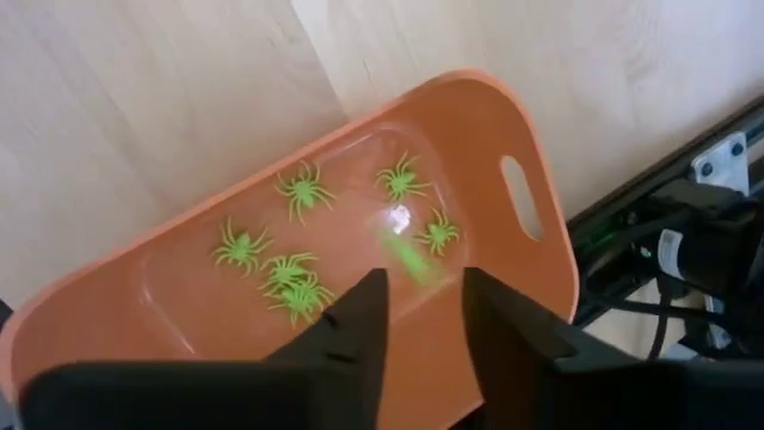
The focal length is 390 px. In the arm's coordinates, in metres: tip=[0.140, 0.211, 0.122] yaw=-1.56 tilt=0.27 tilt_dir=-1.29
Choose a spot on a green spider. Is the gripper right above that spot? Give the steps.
Green spider: at (303, 190)
Spot straight below the gripper: (343, 186)
Error right in the image: about -0.023 m
Error up in the image: about -0.002 m
Image right, in the arm's axes = (cos(yaw), sin(yaw)) = (cos(-1.56), sin(-1.56)) = (0.011, -1.000)
Image up, in the arm's axes = (-sin(yaw), cos(yaw)) = (1.000, 0.011)
Move = error right * image right + error up * image up = -0.023 * (0.011, -1.000) + (-0.002) * (1.000, 0.011) = (-0.002, 0.023) m
Goal = tip + move = (0.140, 0.211) + (-0.002, 0.023) = (0.138, 0.234) m
Distance to move = sqrt((-0.002)^2 + 0.023^2) = 0.023 m
Lined up (within 0.02 m)? 0.023 >= 0.02, so no
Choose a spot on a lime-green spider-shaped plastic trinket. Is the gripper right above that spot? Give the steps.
Lime-green spider-shaped plastic trinket: at (306, 296)
Spot straight below the gripper: (343, 186)
Error right in the image: about -0.026 m
Error up in the image: about -0.070 m
Image right, in the arm's axes = (cos(yaw), sin(yaw)) = (cos(-1.56), sin(-1.56)) = (0.011, -1.000)
Image up, in the arm's axes = (-sin(yaw), cos(yaw)) = (1.000, 0.011)
Move = error right * image right + error up * image up = -0.026 * (0.011, -1.000) + (-0.070) * (1.000, 0.011) = (-0.070, 0.025) m
Goal = tip + move = (0.140, 0.211) + (-0.070, 0.025) = (0.070, 0.236) m
Distance to move = sqrt((-0.070)^2 + 0.025^2) = 0.074 m
Lined up (within 0.02 m)? 0.074 >= 0.02, so no
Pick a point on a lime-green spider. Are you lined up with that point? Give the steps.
Lime-green spider: at (442, 233)
Spot straight below the gripper: (343, 186)
Error right in the image: about 0.067 m
Error up in the image: about -0.036 m
Image right, in the arm's axes = (cos(yaw), sin(yaw)) = (cos(-1.56), sin(-1.56)) = (0.011, -1.000)
Image up, in the arm's axes = (-sin(yaw), cos(yaw)) = (1.000, 0.011)
Move = error right * image right + error up * image up = 0.067 * (0.011, -1.000) + (-0.036) * (1.000, 0.011) = (-0.035, -0.067) m
Goal = tip + move = (0.140, 0.211) + (-0.035, -0.067) = (0.105, 0.144) m
Distance to move = sqrt((-0.035)^2 + (-0.067)^2) = 0.076 m
Lined up (within 0.02 m)? 0.076 >= 0.02, so no
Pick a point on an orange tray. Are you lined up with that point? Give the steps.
Orange tray: at (155, 305)
Spot straight below the gripper: (343, 186)
Error right in the image: about -0.111 m
Error up in the image: about -0.064 m
Image right, in the arm's axes = (cos(yaw), sin(yaw)) = (cos(-1.56), sin(-1.56)) = (0.011, -1.000)
Image up, in the arm's axes = (-sin(yaw), cos(yaw)) = (1.000, 0.011)
Move = error right * image right + error up * image up = -0.111 * (0.011, -1.000) + (-0.064) * (1.000, 0.011) = (-0.065, 0.110) m
Goal = tip + move = (0.140, 0.211) + (-0.065, 0.110) = (0.075, 0.321) m
Distance to move = sqrt((-0.065)^2 + 0.110^2) = 0.128 m
Lined up (within 0.02 m)? 0.128 >= 0.02, so no
